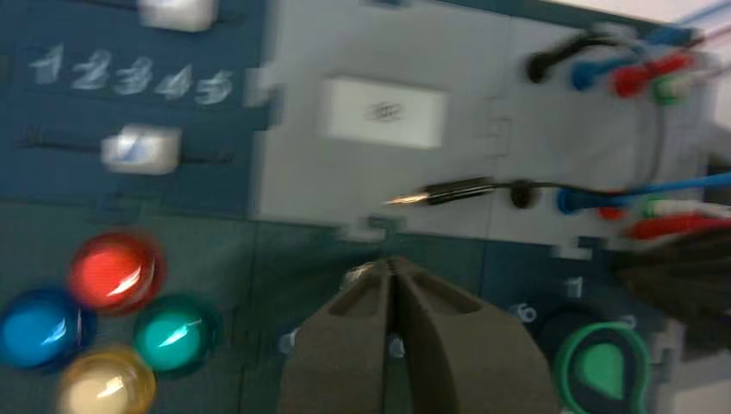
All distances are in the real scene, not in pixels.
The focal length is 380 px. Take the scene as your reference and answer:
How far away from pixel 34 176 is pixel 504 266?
0.666 ft

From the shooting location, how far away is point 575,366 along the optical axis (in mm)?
167

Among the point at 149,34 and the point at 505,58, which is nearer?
the point at 149,34

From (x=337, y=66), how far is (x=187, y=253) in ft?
0.33

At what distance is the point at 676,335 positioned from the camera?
0.19 metres

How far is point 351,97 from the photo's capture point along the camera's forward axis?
0.530 ft

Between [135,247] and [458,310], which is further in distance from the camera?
[135,247]

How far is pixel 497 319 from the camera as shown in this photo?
83 millimetres

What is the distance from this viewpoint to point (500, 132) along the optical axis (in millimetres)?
173

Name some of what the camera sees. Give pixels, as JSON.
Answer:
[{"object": "pale lever", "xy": [356, 276]}]

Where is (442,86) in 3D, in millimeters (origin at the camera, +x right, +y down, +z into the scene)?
(35, -55, 168)

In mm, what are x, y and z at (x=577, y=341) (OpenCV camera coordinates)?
(95, 59, 166)

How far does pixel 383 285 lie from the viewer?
0.352ft

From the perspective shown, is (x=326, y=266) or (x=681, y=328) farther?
(x=681, y=328)

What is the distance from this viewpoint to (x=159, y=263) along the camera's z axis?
152 millimetres

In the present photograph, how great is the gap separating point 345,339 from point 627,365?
15.8cm

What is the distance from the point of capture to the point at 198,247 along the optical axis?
0.15 m

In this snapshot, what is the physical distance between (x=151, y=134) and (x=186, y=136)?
0.042ft
